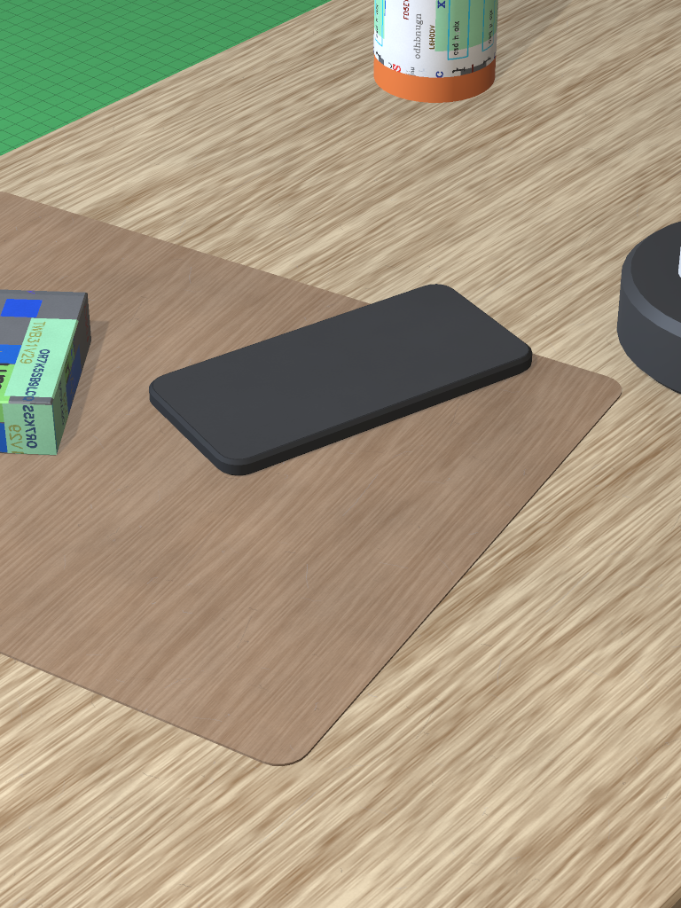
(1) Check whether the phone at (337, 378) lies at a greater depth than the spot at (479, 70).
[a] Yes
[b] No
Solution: b
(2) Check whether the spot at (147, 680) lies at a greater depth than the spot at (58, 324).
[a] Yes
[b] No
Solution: b
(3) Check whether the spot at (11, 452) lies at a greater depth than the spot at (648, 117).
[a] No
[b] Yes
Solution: a
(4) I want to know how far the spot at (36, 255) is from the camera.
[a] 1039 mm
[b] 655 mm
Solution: a
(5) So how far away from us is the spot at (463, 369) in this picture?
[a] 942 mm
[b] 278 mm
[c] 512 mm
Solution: a
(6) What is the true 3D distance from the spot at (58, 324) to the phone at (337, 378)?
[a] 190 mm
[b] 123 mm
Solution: b
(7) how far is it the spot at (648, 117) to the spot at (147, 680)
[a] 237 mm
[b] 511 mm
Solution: b
